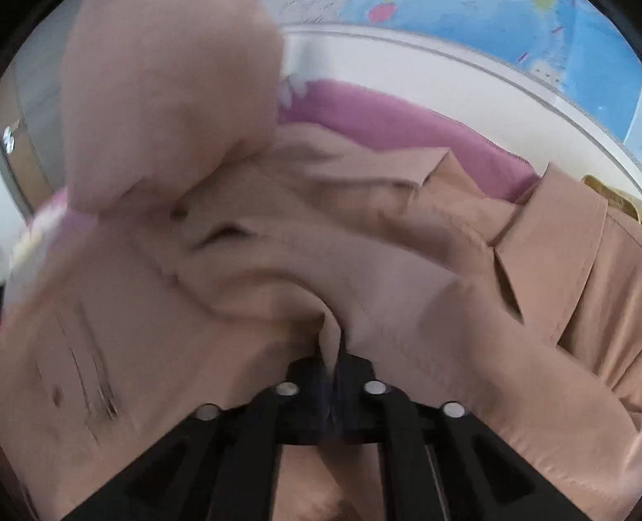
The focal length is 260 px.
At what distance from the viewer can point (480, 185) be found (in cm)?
21.2

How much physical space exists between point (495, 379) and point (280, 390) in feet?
0.273

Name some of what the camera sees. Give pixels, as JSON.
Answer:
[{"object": "tan coat", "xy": [366, 259]}]

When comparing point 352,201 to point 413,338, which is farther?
point 352,201

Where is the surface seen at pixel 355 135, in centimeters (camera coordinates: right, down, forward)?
(4.2, -16.0, 29.7)

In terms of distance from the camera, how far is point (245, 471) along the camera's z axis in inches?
1.55

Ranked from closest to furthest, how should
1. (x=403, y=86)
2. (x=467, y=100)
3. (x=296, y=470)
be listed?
(x=296, y=470)
(x=467, y=100)
(x=403, y=86)

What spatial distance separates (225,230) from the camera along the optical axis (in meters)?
0.136

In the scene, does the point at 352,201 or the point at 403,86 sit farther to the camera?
the point at 403,86

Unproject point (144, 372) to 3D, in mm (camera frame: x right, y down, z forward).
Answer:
(-85, 52, 92)

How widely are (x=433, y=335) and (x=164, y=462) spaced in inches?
4.10

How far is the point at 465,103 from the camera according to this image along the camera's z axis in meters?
0.192

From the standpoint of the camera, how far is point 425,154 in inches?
7.01

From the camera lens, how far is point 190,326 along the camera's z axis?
111 millimetres

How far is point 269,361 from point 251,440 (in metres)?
0.052

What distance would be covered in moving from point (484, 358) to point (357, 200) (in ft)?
0.370

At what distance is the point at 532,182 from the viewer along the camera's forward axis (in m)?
0.167

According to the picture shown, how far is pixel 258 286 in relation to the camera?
11.4 centimetres
